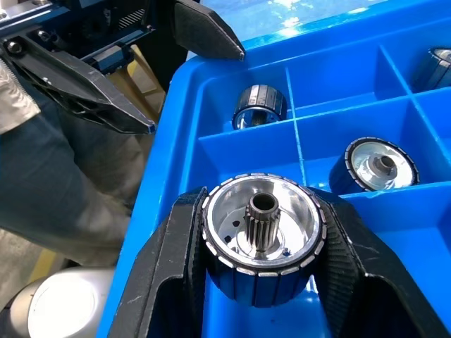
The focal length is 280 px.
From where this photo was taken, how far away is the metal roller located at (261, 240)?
7.3 cm
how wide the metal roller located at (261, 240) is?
3.2 cm
